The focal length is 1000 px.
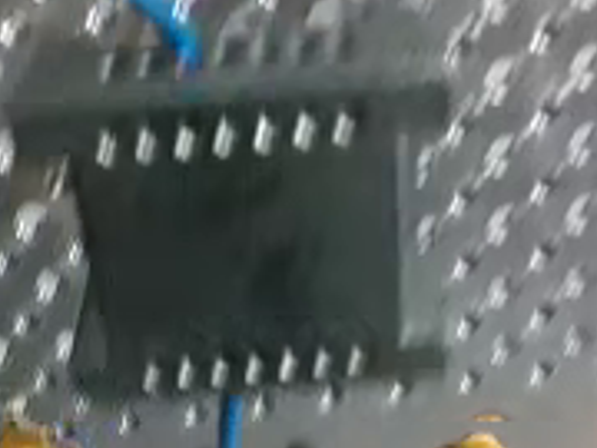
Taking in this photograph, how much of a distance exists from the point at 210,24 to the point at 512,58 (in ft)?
0.232

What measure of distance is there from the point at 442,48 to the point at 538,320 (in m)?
0.084

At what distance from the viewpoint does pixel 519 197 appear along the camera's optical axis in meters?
0.259

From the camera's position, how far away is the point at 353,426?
11.47 inches

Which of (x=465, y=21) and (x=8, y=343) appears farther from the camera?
(x=8, y=343)

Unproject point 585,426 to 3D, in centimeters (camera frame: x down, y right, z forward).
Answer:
(6.0, 8.4, 29.6)

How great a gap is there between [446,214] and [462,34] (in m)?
0.046

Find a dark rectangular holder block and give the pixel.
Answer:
(247, 247)

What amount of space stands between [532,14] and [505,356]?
0.097m

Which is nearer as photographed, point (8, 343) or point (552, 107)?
point (552, 107)

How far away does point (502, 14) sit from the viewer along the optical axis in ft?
0.775

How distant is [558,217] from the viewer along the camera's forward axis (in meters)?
0.262

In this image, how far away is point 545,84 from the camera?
24.5cm

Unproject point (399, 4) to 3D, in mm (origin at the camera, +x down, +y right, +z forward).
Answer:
(-49, 23, 233)

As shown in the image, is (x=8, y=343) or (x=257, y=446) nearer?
(x=8, y=343)

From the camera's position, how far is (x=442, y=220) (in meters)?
0.260

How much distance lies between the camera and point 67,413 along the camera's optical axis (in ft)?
0.928

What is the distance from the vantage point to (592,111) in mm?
248
